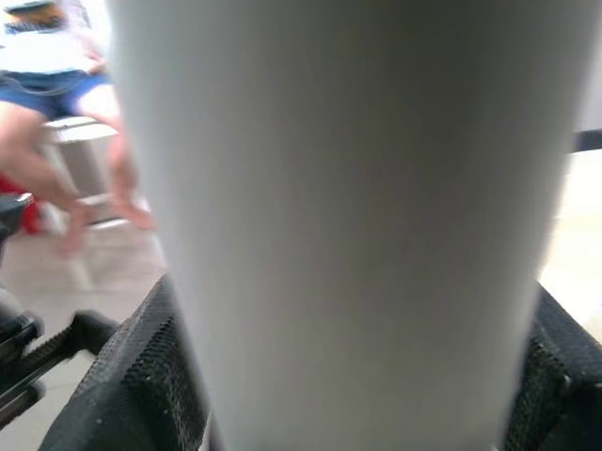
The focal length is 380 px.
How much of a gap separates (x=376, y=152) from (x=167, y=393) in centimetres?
4.9

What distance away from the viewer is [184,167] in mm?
51

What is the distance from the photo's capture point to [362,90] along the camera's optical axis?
0.136 feet

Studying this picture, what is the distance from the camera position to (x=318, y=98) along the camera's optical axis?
1.66 inches

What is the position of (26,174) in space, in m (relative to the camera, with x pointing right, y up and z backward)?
(-0.694, 0.118, -0.960)

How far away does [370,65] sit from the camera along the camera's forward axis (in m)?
0.040

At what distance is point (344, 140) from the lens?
1.73 inches

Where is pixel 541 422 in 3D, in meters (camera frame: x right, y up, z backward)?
(0.038, -0.032, -0.060)

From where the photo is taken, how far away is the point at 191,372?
64mm

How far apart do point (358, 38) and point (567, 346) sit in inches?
2.22

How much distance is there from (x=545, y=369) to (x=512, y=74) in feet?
0.150

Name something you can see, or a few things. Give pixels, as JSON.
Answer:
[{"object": "seated person", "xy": [55, 114]}]

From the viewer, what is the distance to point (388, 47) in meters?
0.040

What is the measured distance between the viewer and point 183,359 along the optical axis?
0.063 meters
